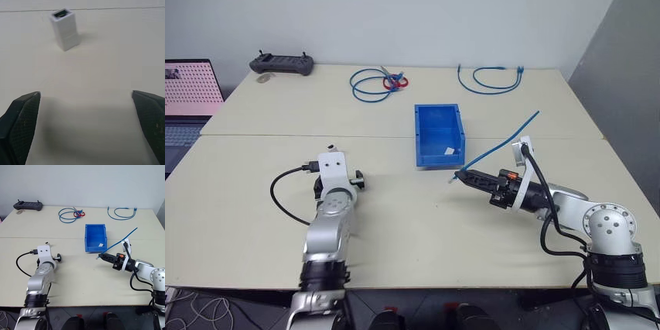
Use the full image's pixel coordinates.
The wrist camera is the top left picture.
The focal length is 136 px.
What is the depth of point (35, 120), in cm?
8.8
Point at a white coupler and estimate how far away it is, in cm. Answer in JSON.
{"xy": [65, 28], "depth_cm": 11.9}
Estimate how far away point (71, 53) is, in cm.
13.7
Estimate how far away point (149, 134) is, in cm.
7.6
